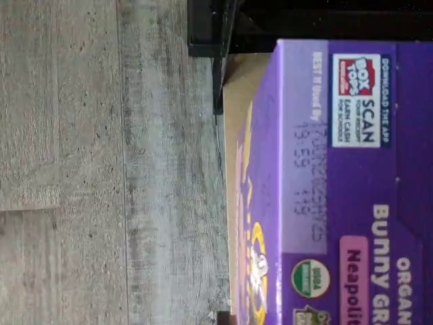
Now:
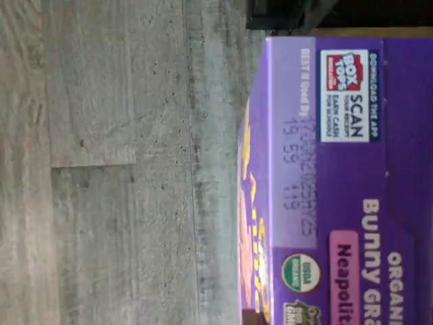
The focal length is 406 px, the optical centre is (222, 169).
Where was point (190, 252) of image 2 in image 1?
[121, 313]
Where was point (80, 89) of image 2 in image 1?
[0, 123]
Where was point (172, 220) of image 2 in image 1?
[101, 274]
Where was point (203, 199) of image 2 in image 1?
[139, 249]
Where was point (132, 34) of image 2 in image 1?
[60, 62]
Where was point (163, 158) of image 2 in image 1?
[92, 201]
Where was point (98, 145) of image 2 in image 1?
[16, 187]
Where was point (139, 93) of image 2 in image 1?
[66, 127]
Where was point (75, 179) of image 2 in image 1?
out of view
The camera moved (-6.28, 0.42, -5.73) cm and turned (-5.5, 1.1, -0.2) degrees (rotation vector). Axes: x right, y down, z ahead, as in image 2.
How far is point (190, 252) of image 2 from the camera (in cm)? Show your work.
Match in image 1: (121, 313)
Lens distortion: small
Corrected for the turn = (121, 313) rotated by (5.5, -1.1, 0.2) degrees = (115, 271)
Disparity in x = 115 - 190 = -75 px
Pixels from centre = 115 - 222 = -107 px
Depth = (focal length * move right - pixels from centre * move ahead) / disparity = (406 * (-6.28) - (-107) * (-5.73)) / (-75) = (-2549.68 - 613.11) / (-75) = -3162.79 / (-75) = 42.2 cm
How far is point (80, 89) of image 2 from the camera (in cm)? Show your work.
Match in image 1: (0, 123)
Lens distortion: small
Corrected for the turn = (0, 123) rotated by (5.5, -1.1, 0.2) degrees = (-14, 81)
Disparity in x = -14 - 80 = -94 px
Pixels from centre = -14 - 222 = -236 px
Depth = (focal length * move right - pixels from centre * move ahead) / disparity = (406 * (-6.28) - (-236) * (-5.73)) / (-94) = (-2549.68 - 1352.28) / (-94) = -3901.96 / (-94) = 41.5 cm
